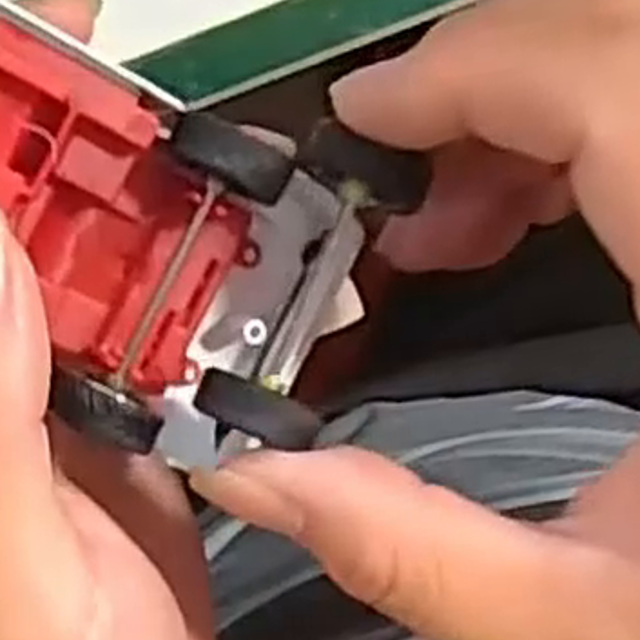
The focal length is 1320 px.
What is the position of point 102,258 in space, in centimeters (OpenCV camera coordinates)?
(-3.6, -1.0, 21.9)

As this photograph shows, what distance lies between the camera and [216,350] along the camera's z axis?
0.236 meters

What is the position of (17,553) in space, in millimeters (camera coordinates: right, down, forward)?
(-43, 33, 183)

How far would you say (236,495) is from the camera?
202mm

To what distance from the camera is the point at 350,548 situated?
19.9cm

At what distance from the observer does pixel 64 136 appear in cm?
20.1

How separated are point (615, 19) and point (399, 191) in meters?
0.043

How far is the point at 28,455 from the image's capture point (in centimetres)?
18.5

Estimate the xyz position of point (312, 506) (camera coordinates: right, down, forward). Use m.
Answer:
(-0.001, 0.028, 0.199)

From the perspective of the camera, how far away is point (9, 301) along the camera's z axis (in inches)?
7.32

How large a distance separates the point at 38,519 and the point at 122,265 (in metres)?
0.051

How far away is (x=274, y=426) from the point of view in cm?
20.2

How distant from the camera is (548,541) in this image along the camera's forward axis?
197 millimetres

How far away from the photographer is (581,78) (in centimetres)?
17.7
